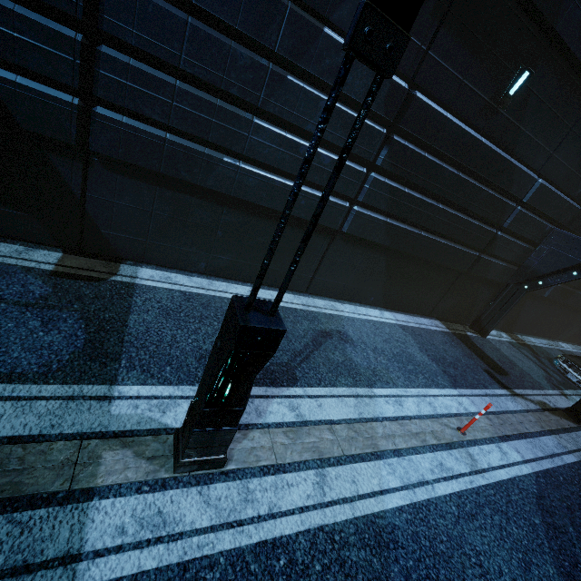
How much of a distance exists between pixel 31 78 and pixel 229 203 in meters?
3.84

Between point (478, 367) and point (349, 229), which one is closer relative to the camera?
point (349, 229)

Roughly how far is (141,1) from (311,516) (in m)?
8.04

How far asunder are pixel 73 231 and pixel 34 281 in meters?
1.46

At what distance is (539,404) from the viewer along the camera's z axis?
9.40 m

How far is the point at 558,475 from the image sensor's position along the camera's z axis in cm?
670

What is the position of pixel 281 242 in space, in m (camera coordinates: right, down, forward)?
(-0.24, -1.32, 8.02)

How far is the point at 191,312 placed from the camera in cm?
638

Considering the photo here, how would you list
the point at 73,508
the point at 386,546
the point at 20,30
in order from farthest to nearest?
the point at 20,30
the point at 386,546
the point at 73,508

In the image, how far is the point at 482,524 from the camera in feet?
15.8

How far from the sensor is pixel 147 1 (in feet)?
15.1

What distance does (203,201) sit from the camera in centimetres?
677

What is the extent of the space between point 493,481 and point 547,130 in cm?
967

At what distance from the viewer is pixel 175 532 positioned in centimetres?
319

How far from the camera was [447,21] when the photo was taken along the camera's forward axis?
620 centimetres

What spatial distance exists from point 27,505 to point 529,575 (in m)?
6.79

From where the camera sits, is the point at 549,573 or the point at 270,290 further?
the point at 270,290

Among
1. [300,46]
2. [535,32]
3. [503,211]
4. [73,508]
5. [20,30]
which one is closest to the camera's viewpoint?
[73,508]

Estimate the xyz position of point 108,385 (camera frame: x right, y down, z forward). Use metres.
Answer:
(-2.68, 1.40, 4.28)

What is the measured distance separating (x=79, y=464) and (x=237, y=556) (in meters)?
2.08

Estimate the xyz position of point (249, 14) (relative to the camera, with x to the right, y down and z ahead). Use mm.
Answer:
(-715, -4788, 5031)

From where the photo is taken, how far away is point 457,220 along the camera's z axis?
9.23 meters

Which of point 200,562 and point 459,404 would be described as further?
point 459,404
